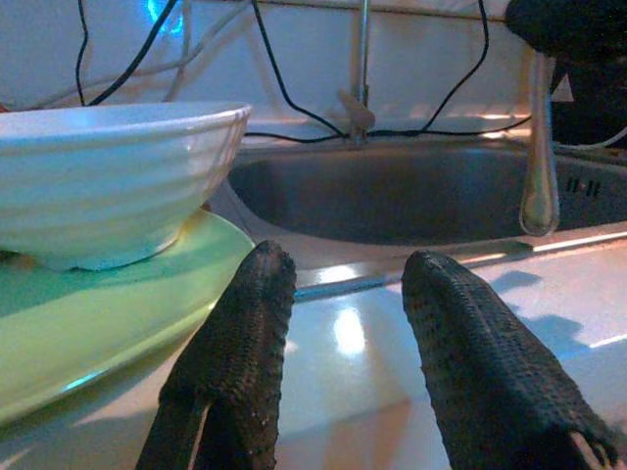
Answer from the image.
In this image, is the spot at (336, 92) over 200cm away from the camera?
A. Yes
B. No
B. No
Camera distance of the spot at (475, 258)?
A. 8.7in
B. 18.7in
A. 8.7in
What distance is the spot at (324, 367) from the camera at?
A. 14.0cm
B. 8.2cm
A. 14.0cm
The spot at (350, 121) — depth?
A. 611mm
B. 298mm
A. 611mm
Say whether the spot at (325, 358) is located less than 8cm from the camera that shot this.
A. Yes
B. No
B. No
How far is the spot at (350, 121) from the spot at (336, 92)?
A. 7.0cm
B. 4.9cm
B. 4.9cm
